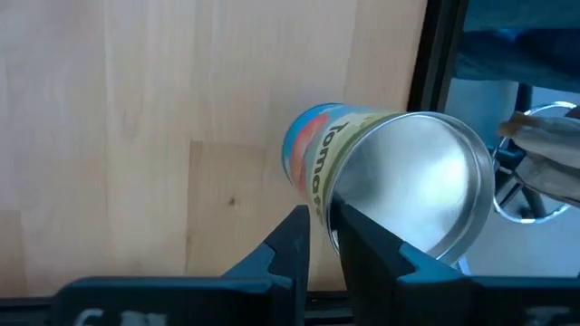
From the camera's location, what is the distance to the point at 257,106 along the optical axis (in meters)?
0.179

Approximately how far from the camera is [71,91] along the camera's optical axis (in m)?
0.163

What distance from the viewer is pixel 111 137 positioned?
172 millimetres

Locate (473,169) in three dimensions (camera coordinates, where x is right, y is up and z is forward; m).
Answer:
(0.071, -0.002, 0.115)

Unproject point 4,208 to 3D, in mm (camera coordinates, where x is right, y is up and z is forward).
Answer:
(-172, -26, 174)

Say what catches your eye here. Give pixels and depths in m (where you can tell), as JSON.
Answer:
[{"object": "tomato can", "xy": [385, 185]}, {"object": "black rod", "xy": [442, 54], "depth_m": 0.185}]

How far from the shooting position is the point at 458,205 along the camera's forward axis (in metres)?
0.117

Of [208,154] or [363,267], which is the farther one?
[208,154]

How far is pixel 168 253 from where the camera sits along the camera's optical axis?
196 mm

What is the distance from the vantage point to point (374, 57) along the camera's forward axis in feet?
0.597

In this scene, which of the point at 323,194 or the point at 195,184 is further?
the point at 195,184

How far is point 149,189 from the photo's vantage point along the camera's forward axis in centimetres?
18.3

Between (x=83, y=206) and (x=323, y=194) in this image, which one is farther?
(x=83, y=206)

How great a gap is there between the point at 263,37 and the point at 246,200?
10.1cm

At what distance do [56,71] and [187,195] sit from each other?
0.098 meters

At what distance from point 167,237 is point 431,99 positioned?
0.197 meters

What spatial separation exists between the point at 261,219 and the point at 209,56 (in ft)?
0.352

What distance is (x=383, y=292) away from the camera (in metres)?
0.061
